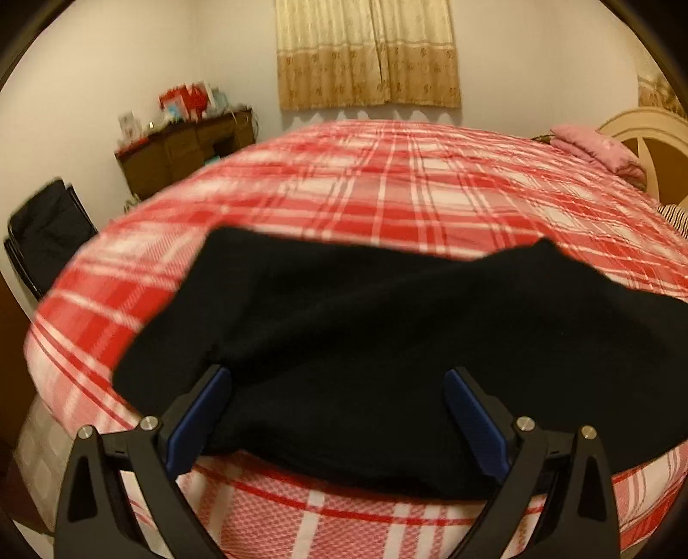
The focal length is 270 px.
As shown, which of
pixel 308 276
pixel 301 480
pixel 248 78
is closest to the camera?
pixel 301 480

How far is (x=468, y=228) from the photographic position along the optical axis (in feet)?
0.65

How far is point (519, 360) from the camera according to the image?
0.333ft

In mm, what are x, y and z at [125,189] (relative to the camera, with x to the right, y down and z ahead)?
(-1413, -691, 1264)

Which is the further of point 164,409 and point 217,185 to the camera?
point 217,185

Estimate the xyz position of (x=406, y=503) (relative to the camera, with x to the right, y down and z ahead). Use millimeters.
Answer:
(27, 82, 75)

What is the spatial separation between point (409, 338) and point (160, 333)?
12.3 cm

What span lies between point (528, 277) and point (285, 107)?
198.3cm

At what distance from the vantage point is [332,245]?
0.16 metres

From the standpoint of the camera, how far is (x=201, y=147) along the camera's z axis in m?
1.30

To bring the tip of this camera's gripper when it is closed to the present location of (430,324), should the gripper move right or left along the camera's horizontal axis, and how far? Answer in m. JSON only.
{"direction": "right", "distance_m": 0.045}

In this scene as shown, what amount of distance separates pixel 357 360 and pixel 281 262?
72 millimetres

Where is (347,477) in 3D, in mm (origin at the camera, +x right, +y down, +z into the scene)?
(4, 67, 78)

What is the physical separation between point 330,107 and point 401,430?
78.77 inches

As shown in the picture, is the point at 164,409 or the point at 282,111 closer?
the point at 164,409

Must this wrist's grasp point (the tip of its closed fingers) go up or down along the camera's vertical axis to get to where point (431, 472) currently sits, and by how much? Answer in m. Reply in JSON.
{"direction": "down", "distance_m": 0.030}

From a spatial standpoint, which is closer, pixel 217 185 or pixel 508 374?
pixel 508 374

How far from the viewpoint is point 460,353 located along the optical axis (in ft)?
0.36

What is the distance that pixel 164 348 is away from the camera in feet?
0.35

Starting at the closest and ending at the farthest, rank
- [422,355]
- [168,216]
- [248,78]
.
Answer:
[422,355] < [168,216] < [248,78]

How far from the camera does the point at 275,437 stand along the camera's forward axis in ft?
0.28

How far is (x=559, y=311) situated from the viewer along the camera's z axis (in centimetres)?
11.1

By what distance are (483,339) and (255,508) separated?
0.13 meters

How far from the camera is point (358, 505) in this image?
0.08 meters

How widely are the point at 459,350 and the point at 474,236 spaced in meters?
0.12

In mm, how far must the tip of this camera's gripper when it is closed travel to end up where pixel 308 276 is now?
47

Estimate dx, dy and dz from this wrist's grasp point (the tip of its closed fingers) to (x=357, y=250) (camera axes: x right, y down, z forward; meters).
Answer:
(0.013, -0.060, 0.026)
